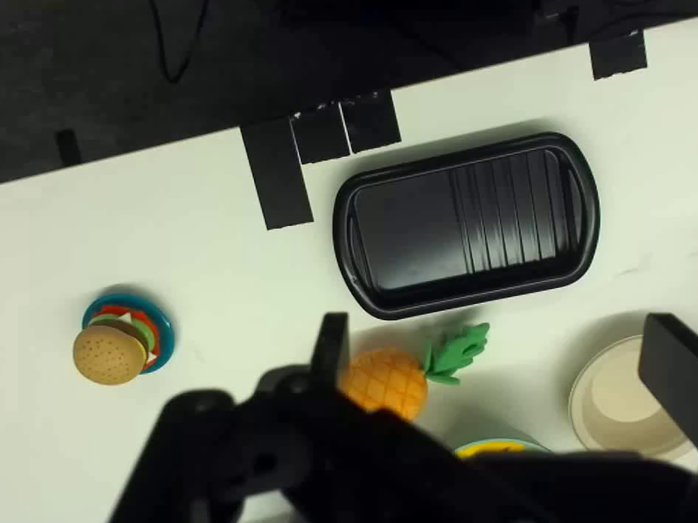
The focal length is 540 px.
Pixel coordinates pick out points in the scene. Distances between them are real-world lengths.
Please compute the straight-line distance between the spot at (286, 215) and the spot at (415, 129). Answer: roughly 158mm
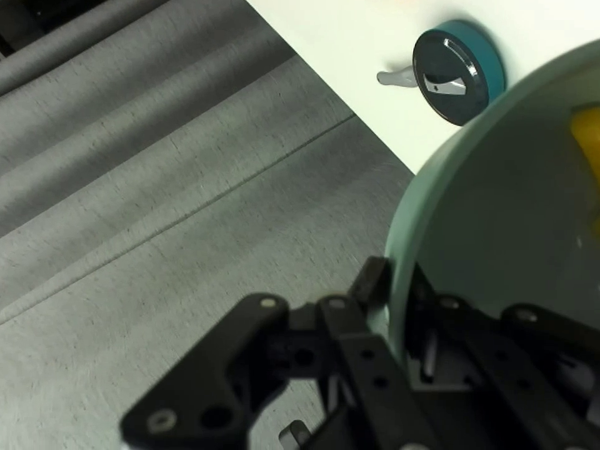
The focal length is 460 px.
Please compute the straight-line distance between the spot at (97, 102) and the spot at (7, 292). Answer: roughly 525mm
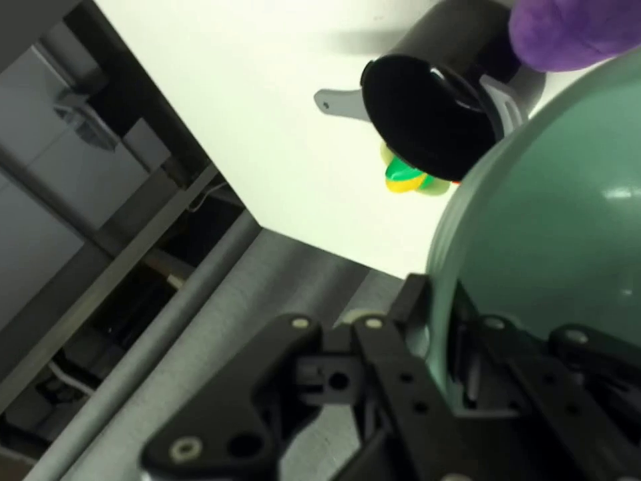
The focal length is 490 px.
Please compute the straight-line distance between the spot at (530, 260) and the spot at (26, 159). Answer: roughly 2961mm
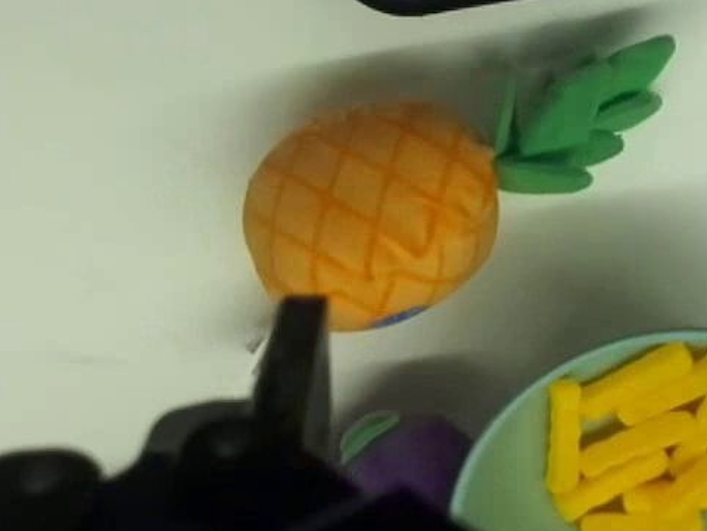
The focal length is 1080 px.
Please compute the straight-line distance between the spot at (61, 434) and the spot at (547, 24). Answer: roughly 280mm
